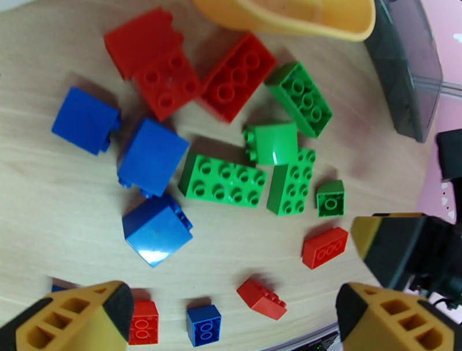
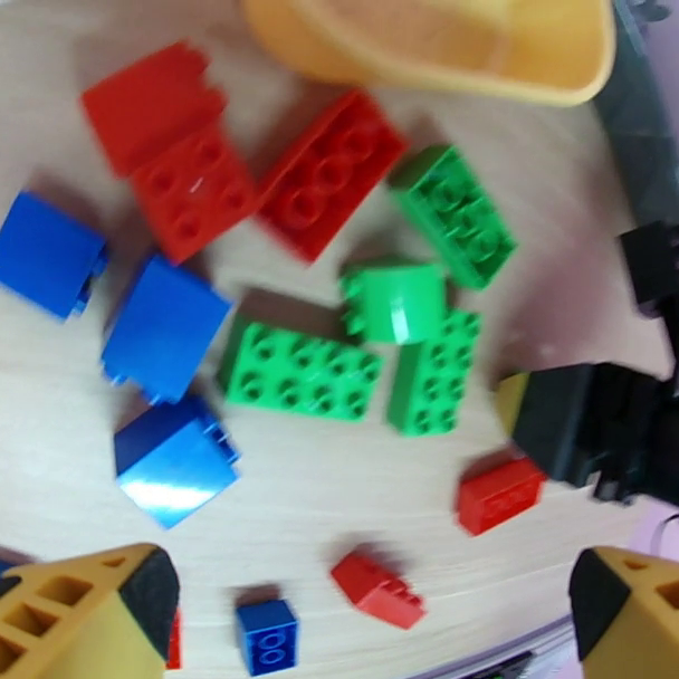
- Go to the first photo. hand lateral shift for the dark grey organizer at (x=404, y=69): 21 centimeters right
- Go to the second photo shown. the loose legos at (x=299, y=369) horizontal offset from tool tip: 3 centimeters left
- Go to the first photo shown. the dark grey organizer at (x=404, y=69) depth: 21 centimeters
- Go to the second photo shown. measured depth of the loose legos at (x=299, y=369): 18 centimeters
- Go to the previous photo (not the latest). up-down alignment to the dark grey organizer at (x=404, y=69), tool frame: 11 centimeters up
